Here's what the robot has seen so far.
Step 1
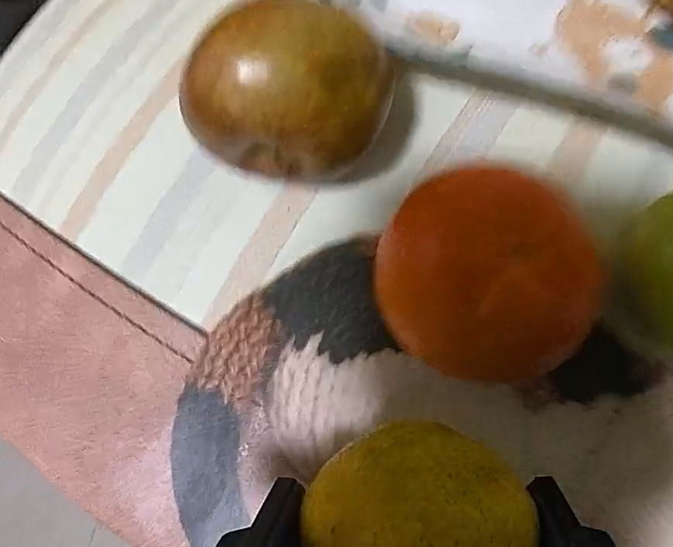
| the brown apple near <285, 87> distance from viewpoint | 11.9 centimeters |
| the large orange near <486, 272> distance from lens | 10.8 centimeters |
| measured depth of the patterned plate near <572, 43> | 17.1 centimeters |
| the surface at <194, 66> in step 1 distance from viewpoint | 12.4 centimeters |
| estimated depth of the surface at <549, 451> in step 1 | 14.2 centimeters |
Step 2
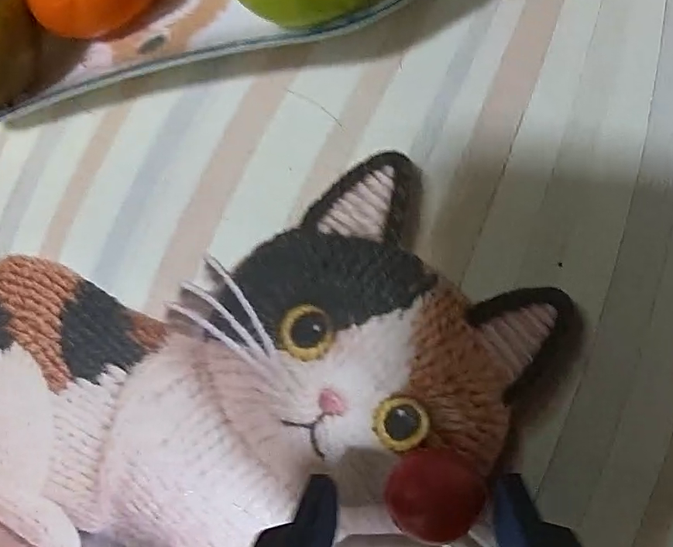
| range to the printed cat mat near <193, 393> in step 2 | 14.5 centimeters |
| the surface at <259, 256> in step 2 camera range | 15.3 centimeters |
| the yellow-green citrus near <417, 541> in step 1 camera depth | 7.6 centimeters |
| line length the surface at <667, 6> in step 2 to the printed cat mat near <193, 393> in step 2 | 25.6 centimeters |
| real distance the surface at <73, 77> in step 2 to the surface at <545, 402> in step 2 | 23.1 centimeters |
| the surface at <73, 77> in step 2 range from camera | 18.0 centimeters |
